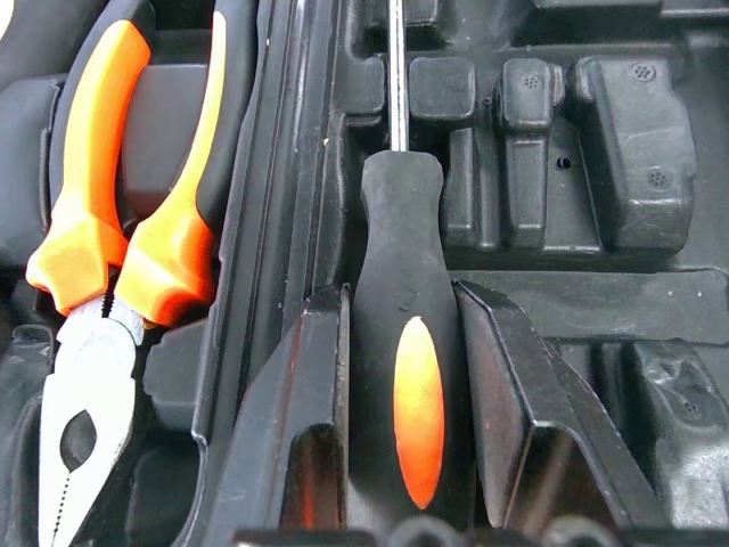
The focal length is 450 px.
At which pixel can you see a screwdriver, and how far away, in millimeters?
(401,341), 80 millimeters

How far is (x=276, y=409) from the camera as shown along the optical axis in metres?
0.061

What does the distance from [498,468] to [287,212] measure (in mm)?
69

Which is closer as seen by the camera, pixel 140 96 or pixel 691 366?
pixel 691 366

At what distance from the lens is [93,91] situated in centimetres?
11.6

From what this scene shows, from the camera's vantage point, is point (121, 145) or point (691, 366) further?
point (121, 145)

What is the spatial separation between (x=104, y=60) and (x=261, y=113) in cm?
5.0

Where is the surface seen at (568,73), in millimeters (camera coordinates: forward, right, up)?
(117, 54, 53)

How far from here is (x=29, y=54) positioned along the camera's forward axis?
0.134 meters

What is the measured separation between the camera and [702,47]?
4.74 inches

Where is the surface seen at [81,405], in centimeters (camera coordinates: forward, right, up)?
(9.5, -6.1, -2.8)

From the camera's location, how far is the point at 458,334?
0.084 m

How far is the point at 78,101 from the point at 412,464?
0.121 metres

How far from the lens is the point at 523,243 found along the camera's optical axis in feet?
0.342

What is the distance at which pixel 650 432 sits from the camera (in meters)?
0.085

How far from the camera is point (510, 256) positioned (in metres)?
0.107

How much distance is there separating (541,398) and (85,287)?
0.322 feet

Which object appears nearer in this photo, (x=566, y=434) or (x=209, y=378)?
(x=566, y=434)
